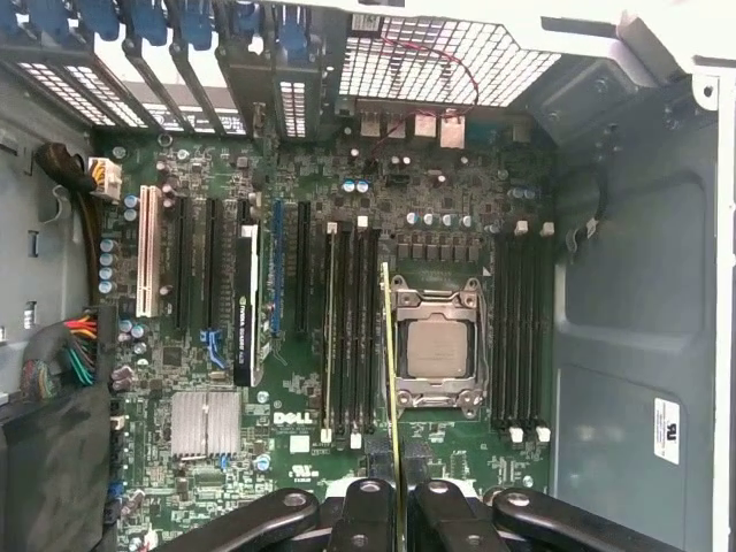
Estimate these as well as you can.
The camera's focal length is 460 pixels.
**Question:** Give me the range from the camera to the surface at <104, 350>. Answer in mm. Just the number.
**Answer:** 284

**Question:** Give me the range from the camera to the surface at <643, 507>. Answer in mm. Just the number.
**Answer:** 247

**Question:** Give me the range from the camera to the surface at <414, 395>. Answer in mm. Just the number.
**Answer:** 326

